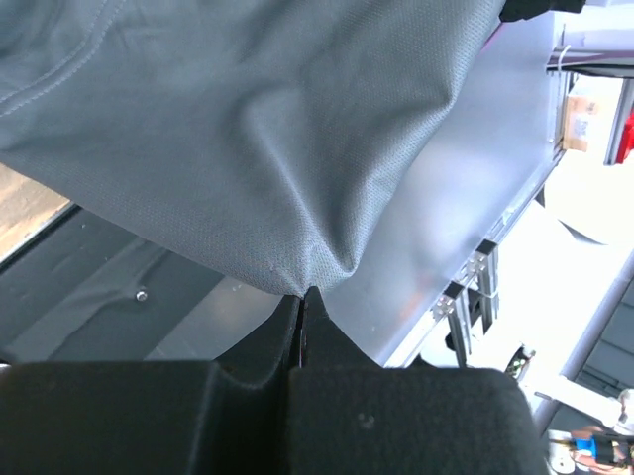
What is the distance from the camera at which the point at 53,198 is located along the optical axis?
0.23 m

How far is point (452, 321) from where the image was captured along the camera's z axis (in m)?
0.75

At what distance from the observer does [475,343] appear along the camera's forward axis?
948 mm

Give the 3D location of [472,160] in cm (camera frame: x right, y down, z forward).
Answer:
(22.9, -12.3, 58.1)

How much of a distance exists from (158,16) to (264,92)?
7.2cm

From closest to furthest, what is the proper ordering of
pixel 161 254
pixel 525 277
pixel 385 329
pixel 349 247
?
pixel 349 247, pixel 161 254, pixel 385 329, pixel 525 277

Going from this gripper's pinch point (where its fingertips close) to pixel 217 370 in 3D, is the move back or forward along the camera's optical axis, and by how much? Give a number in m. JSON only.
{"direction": "back", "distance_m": 0.110}

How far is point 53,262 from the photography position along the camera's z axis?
0.25 metres

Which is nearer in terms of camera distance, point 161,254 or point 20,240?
point 20,240

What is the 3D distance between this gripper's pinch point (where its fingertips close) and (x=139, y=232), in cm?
6.7

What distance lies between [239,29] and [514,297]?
1.02 metres

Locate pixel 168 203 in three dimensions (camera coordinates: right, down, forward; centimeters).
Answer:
(-5.9, -1.5, 15.0)

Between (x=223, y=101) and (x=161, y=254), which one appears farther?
(x=161, y=254)

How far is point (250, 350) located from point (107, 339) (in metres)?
0.26

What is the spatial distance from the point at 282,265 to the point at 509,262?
33.75 inches

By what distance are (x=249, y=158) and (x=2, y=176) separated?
0.15 meters

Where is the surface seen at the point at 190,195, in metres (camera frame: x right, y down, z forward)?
(-0.052, -0.019, 0.155)

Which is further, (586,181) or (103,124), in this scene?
(586,181)

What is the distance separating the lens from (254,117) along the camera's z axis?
0.19 meters

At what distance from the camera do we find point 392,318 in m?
0.60

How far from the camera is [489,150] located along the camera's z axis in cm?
61.2

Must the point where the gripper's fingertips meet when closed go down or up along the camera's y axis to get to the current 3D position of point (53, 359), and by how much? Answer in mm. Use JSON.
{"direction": "down", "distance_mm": 63}

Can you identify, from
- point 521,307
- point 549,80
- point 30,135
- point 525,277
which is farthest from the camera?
point 521,307

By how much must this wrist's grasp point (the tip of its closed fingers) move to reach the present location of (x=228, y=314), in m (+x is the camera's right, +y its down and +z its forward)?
(-0.078, 0.048, 0.211)

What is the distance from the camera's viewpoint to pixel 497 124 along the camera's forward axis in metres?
0.59

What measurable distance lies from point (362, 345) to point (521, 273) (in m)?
0.62

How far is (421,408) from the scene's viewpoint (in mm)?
31
